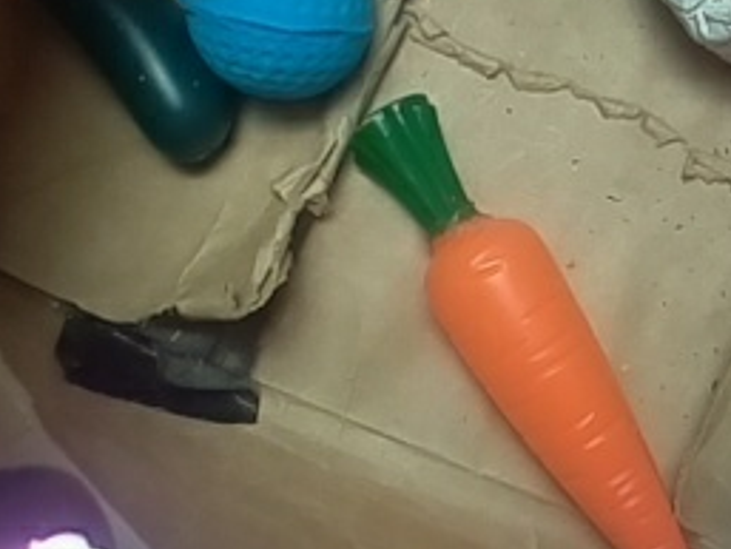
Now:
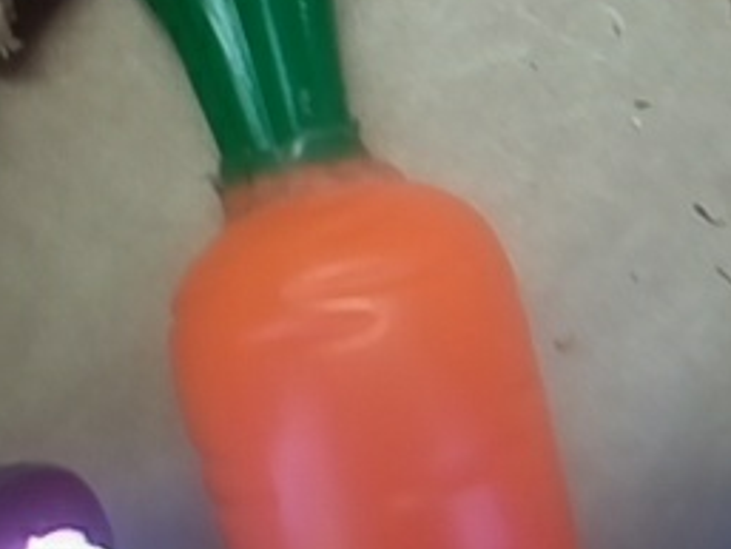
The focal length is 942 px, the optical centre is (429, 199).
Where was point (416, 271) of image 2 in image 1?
[509, 249]
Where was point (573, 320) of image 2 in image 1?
[572, 254]
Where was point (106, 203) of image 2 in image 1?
[375, 259]
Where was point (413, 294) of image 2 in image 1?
[510, 256]
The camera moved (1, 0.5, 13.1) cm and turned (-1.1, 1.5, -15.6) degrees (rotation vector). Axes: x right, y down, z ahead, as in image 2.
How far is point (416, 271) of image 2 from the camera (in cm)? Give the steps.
Same point in image 1: (509, 249)
Lens distortion: small
Corrected for the turn = (509, 249) rotated by (1.1, -1.5, 15.6) degrees = (471, 247)
Parallax in x = 471 - 416 = 55 px
Pixels from centre = 471 - 429 = 42 px
Depth = (focal length * move right - pixels from centre * move ahead) / parallax = (942 * 1 - 42 * 13.1) / 55 = (942 - 550.2) / 55 = 391.8 / 55 = 7.1 cm
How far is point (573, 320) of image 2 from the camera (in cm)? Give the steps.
Same point in image 1: (572, 254)
Lens distortion: small
Corrected for the turn = (572, 254) rotated by (1.1, -1.5, 15.6) degrees = (530, 269)
Parallax in y = 269 - 320 = -51 px
Pixels from centre = 269 - 199 = 70 px
Depth = (focal length * move down - pixels from centre * move ahead) / parallax = (942 * 0.5 - 70 * 13.1) / (-51) = (471 - 917) / (-51) = -446 / (-51) = 8.7 cm
